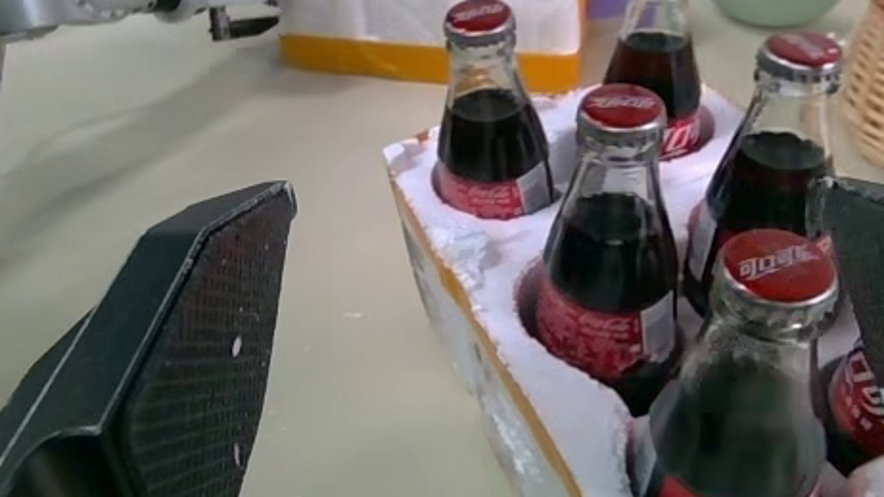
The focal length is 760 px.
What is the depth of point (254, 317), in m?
0.084
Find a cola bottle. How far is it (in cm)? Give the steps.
Pixel: (604, 306)
Edge pixels: (545, 252), (674, 249)
Size in pixels = √((674 − 545)² + (252 − 249)²) = 129 px
Actual size ≈ 4.4 cm
Distance from the camera = focal length × actual size ÷ size in pixels = 760 × 4.4 ÷ 129 = 25.9 cm
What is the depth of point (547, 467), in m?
0.255
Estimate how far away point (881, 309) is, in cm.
8.7
